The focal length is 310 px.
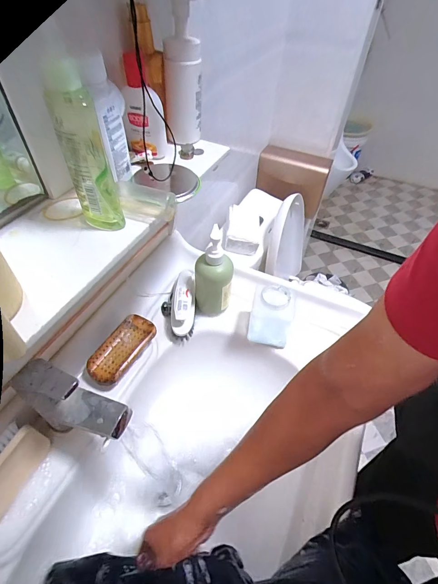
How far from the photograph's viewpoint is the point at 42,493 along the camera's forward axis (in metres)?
0.417

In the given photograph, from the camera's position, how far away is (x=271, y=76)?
0.917 metres

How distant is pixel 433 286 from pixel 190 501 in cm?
37.1

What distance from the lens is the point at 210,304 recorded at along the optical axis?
0.633 metres

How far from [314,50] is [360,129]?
159.7 cm

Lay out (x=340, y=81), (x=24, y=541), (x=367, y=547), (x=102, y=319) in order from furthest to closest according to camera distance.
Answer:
1. (x=340, y=81)
2. (x=102, y=319)
3. (x=24, y=541)
4. (x=367, y=547)

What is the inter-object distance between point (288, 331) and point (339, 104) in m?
0.976

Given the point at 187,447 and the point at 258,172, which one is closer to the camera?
the point at 187,447

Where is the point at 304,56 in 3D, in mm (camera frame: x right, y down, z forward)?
(269, -742, 989)

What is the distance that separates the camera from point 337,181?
1.516 meters

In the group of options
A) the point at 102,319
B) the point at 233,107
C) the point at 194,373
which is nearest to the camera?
the point at 102,319

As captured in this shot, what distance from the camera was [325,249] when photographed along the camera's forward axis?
2.037m

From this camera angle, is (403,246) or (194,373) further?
(403,246)

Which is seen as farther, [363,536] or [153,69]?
[153,69]

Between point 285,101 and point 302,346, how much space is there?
86.7 cm

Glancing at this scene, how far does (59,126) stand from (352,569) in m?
0.522

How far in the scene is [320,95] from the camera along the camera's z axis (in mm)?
1100

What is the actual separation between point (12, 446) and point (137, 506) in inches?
9.59

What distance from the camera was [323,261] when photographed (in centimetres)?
195.6

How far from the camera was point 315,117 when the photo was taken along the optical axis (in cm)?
115.9

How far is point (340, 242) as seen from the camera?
2.135 m

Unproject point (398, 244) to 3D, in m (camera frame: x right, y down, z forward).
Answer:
(1.216, -0.321, 2.119)

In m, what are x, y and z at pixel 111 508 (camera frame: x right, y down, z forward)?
(-0.176, 0.355, 0.513)
